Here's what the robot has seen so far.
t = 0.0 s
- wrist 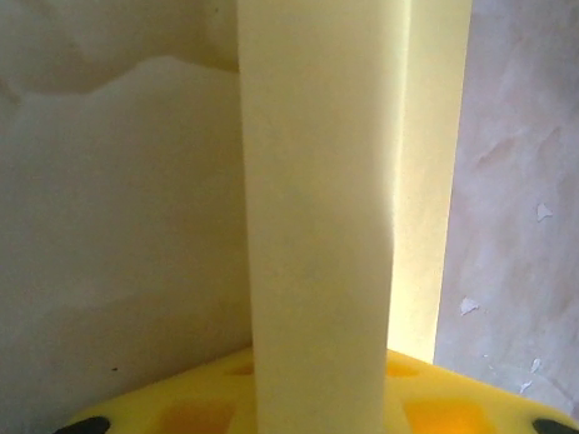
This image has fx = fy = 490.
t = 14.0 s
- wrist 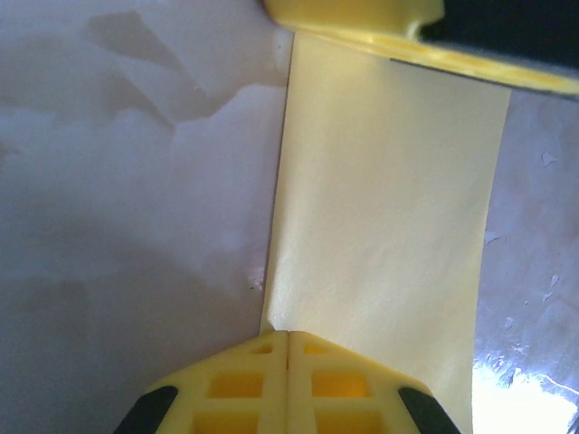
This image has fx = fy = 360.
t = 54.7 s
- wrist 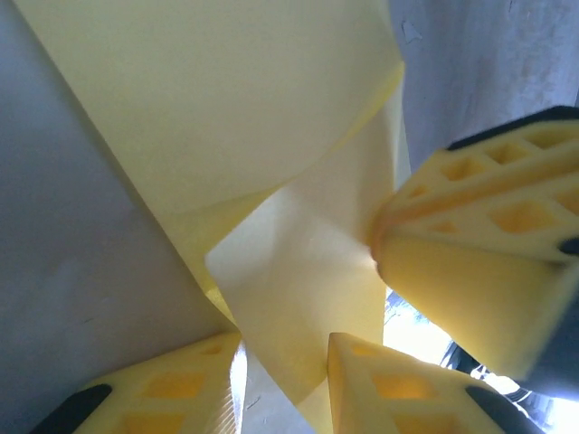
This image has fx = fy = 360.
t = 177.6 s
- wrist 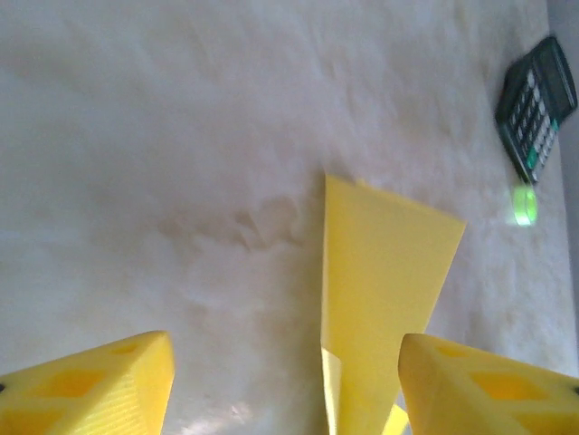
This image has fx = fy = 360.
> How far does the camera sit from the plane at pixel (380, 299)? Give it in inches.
About 6.7 inches.
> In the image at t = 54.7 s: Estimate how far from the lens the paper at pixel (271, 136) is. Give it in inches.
3.5 inches or so.
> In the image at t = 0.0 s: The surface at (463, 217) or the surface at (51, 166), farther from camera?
The surface at (463, 217) is deeper.
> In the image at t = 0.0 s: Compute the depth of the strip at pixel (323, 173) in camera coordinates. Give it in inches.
That's 1.8 inches.
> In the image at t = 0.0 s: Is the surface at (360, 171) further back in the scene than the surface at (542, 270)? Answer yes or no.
no
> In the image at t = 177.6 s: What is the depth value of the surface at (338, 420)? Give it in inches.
6.9 inches from the camera.
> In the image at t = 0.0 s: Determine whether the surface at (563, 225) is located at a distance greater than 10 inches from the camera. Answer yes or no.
no
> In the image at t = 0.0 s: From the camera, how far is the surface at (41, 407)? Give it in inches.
Approximately 2.7 inches.
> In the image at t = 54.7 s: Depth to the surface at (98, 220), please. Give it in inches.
It's 2.5 inches away.
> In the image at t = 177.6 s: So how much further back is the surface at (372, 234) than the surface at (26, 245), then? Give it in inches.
Estimated 2.3 inches.
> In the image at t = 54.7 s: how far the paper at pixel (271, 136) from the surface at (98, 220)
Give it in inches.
About 1.8 inches, straight-line.
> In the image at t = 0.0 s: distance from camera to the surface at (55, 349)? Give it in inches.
I'd say 2.7 inches.
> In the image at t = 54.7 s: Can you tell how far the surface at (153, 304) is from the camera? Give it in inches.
I'd say 3.0 inches.
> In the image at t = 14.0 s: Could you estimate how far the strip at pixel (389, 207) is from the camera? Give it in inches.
3.8 inches or so.
